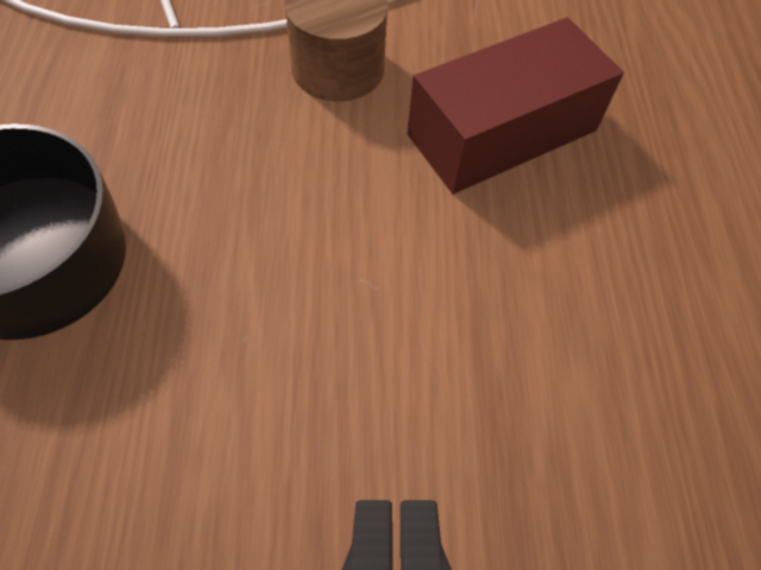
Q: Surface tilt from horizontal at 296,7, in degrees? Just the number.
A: 0
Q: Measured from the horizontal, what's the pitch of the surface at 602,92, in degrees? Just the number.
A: 90
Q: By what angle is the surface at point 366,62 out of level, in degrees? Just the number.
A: 90
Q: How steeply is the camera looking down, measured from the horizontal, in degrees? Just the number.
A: 61
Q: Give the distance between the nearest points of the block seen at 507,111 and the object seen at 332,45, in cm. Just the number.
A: 2.6
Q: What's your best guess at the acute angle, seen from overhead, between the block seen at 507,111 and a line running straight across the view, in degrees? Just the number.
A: 29
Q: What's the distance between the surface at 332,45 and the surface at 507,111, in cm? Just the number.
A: 6.8
